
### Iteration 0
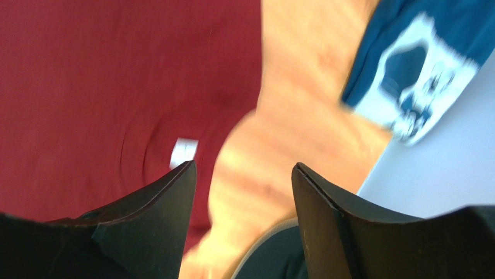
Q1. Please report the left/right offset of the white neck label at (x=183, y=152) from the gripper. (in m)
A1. Left by 0.060 m.


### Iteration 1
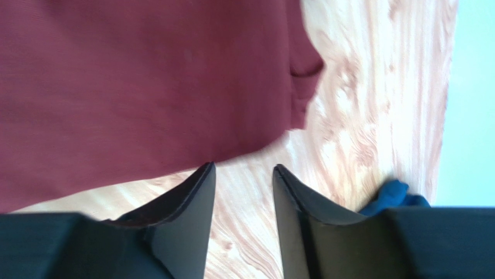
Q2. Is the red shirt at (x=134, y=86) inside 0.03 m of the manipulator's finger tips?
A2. Nope.

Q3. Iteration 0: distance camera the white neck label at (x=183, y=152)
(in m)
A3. Approximately 0.251 m.

